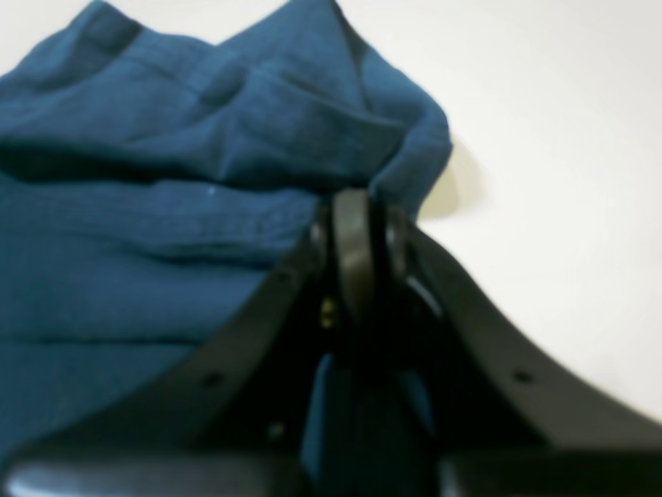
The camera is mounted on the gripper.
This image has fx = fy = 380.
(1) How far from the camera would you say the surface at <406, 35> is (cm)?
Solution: Approximately 12.5 centimeters.
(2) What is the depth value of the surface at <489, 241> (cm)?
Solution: That's 10.3 centimeters.
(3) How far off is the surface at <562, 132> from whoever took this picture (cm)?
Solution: Roughly 10.6 centimeters from the viewpoint.
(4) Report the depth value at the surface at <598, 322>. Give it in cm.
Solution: Approximately 9.2 centimeters.
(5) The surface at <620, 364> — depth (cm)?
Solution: The depth is 8.8 centimeters.
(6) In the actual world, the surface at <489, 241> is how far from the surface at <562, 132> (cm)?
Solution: I get 4.0 centimeters.
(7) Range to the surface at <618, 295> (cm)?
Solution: It's about 9.2 centimeters away.
